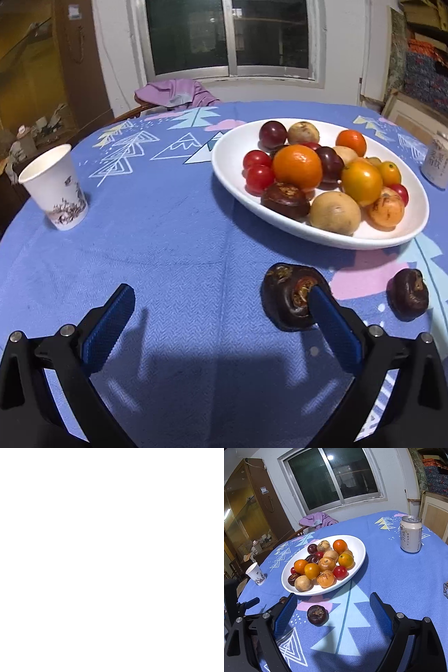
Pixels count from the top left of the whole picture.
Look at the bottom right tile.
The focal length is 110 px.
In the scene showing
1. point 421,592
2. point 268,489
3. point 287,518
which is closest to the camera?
point 421,592

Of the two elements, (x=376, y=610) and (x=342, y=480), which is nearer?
(x=376, y=610)

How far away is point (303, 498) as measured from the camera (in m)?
1.321

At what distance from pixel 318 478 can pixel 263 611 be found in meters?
1.558

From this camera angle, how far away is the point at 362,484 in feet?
3.677

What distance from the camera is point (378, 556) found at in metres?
0.274

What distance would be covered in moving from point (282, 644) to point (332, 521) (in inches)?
39.26

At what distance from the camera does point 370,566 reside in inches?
10.02

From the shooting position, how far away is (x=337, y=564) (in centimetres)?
29.6

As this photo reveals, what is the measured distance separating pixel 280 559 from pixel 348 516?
1083mm

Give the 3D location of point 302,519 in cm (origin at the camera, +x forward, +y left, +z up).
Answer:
(114.5, 38.6, 47.7)

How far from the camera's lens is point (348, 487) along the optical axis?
1166mm

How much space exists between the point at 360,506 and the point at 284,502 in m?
1.047

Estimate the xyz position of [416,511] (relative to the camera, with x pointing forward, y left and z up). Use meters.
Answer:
(1.020, -1.095, 0.685)

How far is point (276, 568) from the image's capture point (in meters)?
0.428

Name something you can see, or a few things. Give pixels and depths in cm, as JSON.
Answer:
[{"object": "white plate", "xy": [357, 544], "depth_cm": 30.3}]

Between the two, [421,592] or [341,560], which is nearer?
[421,592]

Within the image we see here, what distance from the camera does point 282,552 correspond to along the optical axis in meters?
0.546
